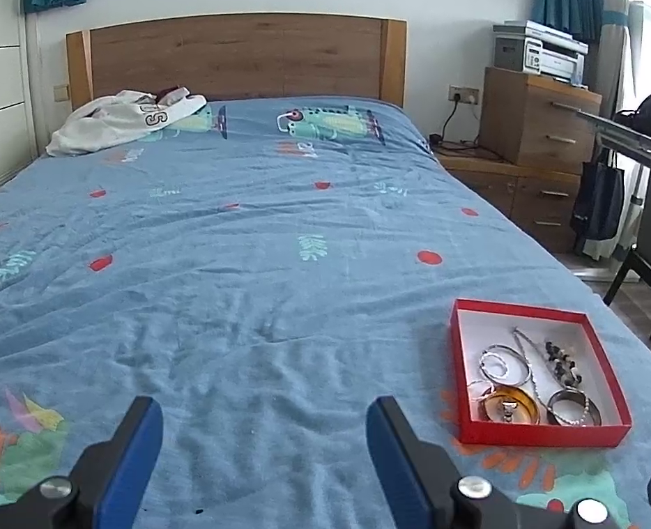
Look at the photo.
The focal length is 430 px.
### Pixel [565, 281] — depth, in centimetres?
69.3 cm

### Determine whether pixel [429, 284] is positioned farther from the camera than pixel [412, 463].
yes

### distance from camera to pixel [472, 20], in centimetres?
180.4 cm

